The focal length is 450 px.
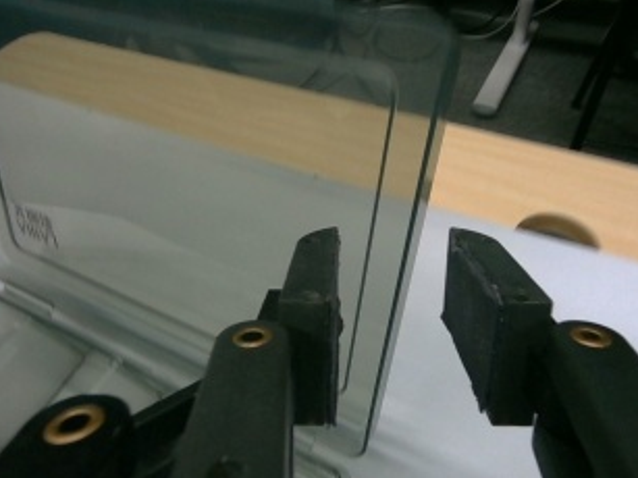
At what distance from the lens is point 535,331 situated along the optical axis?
70mm

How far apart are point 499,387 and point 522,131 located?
4.313 feet

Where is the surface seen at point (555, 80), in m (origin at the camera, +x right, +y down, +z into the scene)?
(0.733, -0.492, 1.336)

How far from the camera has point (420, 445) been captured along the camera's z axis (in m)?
0.18

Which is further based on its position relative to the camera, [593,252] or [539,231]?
[539,231]

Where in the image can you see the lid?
(196, 167)

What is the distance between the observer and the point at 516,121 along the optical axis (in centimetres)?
124.9

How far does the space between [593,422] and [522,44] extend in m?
1.63

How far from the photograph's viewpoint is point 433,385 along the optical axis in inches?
7.73

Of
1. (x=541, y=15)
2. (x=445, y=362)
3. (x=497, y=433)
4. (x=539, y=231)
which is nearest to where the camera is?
(x=497, y=433)

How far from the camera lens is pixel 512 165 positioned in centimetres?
30.0

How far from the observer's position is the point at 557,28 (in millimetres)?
1497

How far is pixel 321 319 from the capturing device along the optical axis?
0.246 ft

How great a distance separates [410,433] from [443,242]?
0.331 ft

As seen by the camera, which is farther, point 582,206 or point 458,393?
point 582,206

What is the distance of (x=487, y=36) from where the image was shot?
150.6 centimetres

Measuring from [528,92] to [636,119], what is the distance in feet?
1.01

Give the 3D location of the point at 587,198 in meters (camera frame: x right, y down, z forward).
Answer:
(0.172, -0.026, 0.275)
